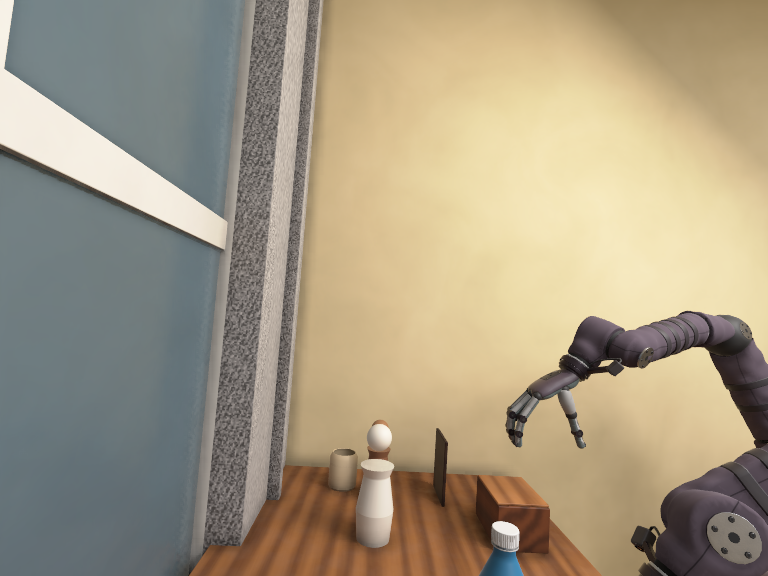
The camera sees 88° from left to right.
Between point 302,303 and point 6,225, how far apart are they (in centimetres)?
93.7

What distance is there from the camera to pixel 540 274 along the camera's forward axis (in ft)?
4.286

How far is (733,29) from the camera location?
1401mm

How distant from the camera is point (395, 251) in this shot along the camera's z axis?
1.290 metres

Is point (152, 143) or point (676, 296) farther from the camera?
point (676, 296)

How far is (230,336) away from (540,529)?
2.472 feet

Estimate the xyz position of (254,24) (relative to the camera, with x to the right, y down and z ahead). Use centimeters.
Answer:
(-27.9, -56.8, 85.7)

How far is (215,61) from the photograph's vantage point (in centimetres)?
72.9

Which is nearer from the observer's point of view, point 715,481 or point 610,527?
point 715,481

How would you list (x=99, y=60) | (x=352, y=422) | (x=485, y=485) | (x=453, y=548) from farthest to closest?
(x=352, y=422), (x=485, y=485), (x=453, y=548), (x=99, y=60)

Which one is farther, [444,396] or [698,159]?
[698,159]

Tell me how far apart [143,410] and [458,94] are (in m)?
1.276

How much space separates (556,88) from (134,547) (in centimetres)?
161.7

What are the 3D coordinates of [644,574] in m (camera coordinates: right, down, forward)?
(0.285, 0.314, 0.436)

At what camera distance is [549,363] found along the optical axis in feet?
4.220

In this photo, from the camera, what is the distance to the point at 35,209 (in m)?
0.363

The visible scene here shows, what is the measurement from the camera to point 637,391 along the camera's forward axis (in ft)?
4.240

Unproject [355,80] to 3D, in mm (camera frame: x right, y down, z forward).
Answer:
(-95, -691, 1326)

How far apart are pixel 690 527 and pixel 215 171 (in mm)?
876

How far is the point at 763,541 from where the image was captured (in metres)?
0.403

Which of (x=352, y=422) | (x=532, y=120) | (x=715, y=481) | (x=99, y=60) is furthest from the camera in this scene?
(x=532, y=120)

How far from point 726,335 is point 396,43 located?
1265mm

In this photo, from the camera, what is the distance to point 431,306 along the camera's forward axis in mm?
1283
